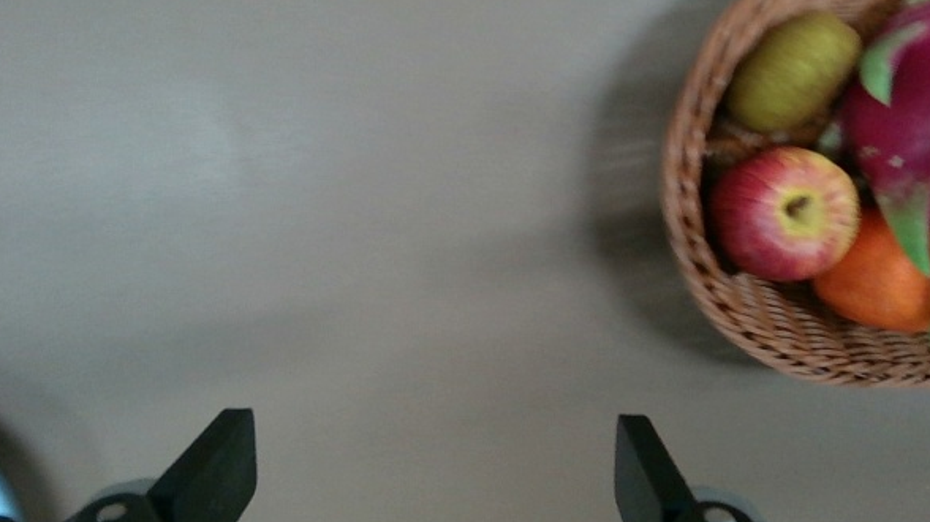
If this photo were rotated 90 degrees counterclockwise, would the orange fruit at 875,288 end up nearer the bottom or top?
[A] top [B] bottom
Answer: [A]
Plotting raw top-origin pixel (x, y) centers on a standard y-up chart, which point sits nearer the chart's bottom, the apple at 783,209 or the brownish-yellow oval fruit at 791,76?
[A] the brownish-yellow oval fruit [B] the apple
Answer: [A]
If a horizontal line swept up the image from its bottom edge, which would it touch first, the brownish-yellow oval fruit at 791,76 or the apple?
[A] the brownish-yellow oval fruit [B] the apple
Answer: [B]
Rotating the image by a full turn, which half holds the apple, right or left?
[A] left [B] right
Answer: [B]
